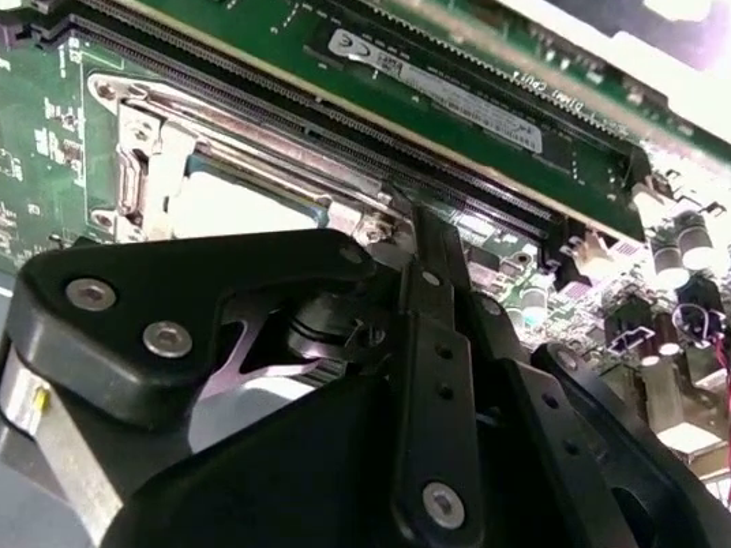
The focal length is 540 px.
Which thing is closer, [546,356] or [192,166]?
[546,356]

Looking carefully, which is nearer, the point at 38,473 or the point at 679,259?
the point at 38,473

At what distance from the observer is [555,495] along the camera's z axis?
0.239ft

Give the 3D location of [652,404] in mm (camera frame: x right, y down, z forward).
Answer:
(97, 44, 177)

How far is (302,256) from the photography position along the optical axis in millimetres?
107

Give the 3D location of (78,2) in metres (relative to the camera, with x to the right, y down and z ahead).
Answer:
(-0.067, -0.064, 0.128)

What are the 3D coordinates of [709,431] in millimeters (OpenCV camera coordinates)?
(107, 49, 163)

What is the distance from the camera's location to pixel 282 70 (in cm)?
9.5

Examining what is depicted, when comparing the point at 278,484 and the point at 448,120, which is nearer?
the point at 278,484

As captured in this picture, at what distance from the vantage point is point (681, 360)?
0.177 meters

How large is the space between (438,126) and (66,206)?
146 mm

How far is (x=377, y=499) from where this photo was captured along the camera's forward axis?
0.219 feet

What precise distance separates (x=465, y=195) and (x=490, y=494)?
0.278 ft

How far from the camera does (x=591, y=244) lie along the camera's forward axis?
135 millimetres

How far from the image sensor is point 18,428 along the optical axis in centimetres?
8.3

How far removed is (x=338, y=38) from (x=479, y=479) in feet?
0.273

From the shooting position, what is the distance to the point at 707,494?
0.093 metres

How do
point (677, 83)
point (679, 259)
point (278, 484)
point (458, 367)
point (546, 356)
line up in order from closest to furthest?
point (677, 83) < point (278, 484) < point (458, 367) < point (546, 356) < point (679, 259)

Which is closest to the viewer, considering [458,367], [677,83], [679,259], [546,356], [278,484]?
[677,83]

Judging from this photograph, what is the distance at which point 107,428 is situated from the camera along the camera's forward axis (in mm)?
72

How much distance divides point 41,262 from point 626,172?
0.383ft

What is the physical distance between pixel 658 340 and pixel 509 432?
0.326 feet
